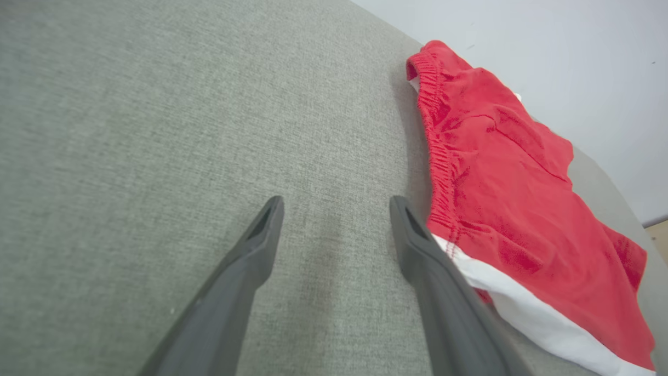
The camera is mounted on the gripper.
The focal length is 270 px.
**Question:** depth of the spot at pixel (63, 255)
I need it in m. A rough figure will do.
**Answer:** 0.08 m

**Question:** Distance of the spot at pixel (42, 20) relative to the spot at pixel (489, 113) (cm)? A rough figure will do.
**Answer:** 26 cm

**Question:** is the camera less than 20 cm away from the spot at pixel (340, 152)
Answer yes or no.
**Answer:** yes

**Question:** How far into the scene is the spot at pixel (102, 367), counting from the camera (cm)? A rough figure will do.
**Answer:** 8 cm

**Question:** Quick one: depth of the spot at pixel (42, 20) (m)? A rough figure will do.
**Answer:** 0.11 m

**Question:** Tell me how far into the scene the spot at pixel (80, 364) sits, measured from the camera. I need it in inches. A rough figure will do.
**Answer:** 3 in

